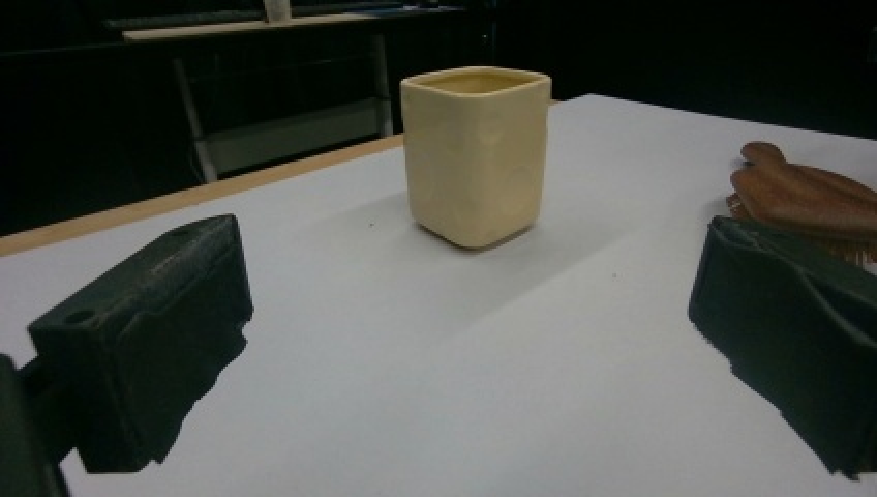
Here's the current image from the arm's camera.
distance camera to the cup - 28 centimeters.
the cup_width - 10 centimeters.
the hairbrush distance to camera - 28 centimeters.
